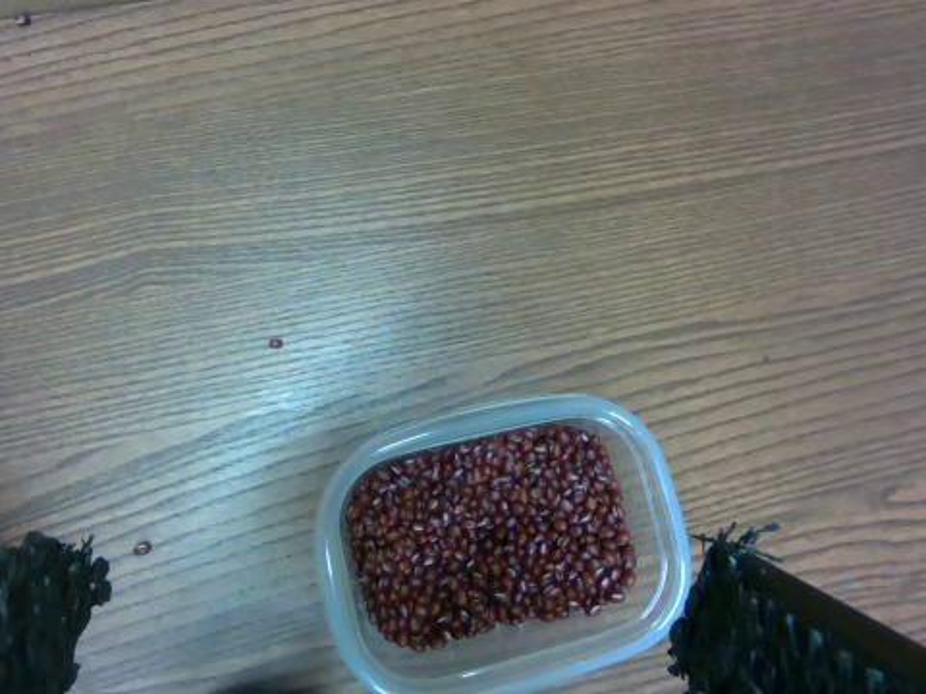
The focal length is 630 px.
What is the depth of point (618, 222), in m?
0.369
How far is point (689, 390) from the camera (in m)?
0.358
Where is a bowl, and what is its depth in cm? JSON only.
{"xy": [519, 658], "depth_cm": 27.2}
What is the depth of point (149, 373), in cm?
33.3
